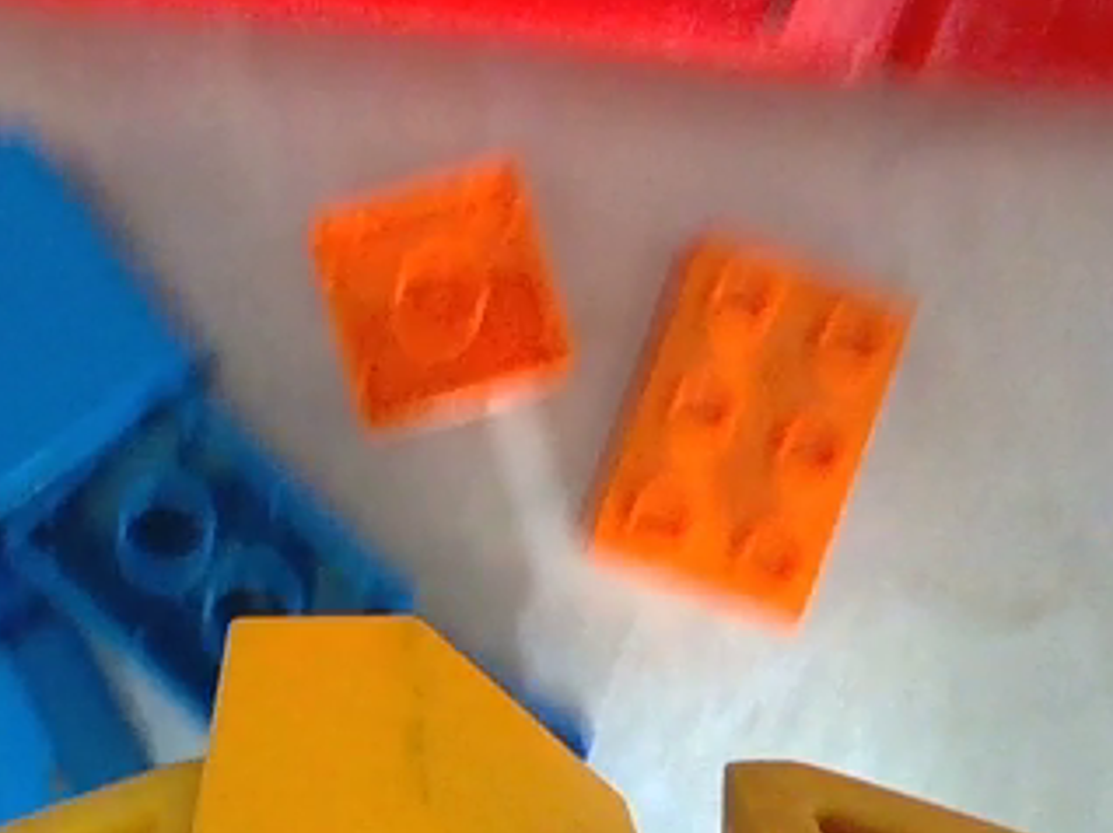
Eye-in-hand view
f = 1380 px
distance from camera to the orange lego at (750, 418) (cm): 18.9
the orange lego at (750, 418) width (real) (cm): 3.1
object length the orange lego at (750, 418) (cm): 4.5
